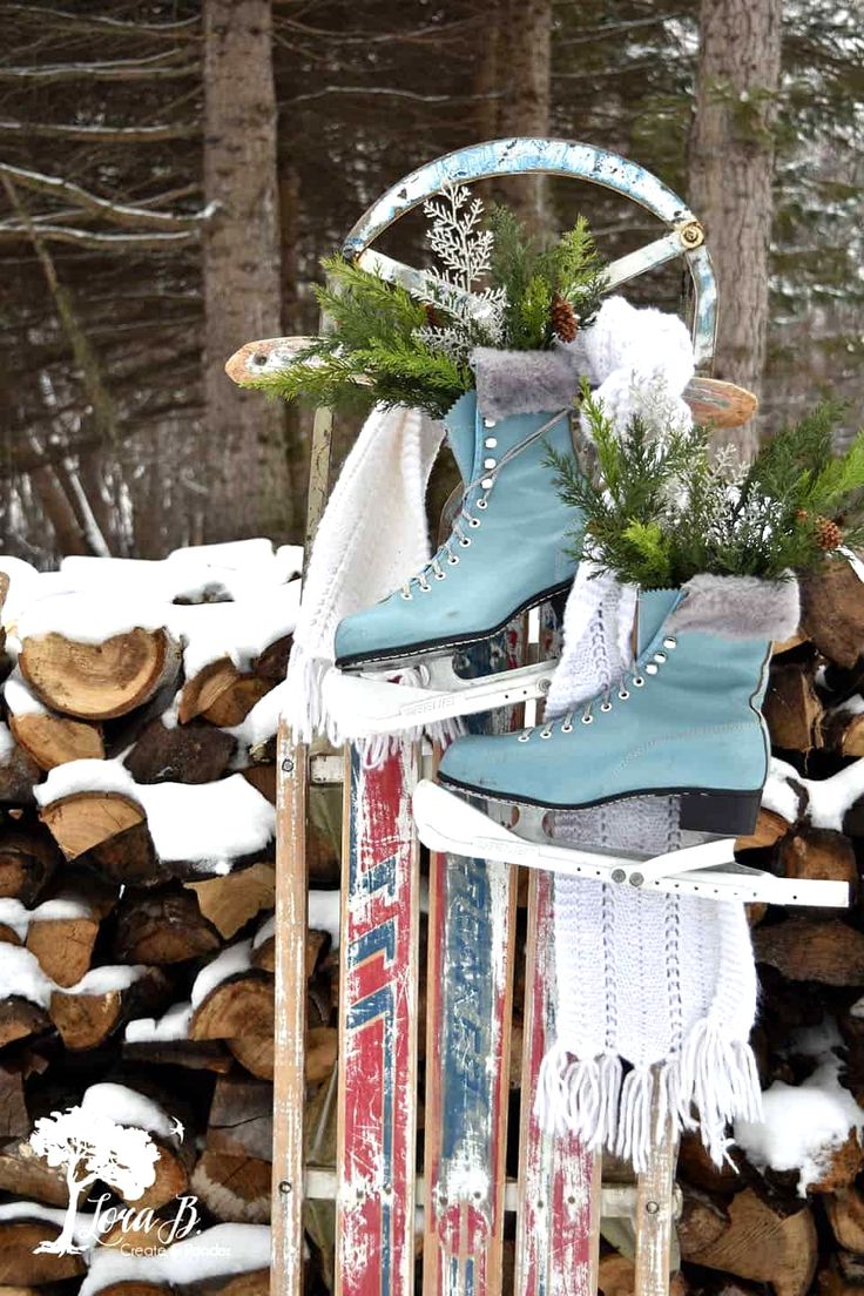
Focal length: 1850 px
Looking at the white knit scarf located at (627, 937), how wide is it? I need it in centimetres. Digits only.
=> 13.8
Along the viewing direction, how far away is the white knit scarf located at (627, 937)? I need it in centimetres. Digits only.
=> 142.0
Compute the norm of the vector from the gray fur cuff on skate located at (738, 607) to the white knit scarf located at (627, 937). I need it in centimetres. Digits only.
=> 28.9
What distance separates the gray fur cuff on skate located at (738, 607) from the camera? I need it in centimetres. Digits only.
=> 129.1
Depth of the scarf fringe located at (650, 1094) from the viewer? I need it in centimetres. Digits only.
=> 142.0
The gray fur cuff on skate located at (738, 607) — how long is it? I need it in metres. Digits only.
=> 0.085
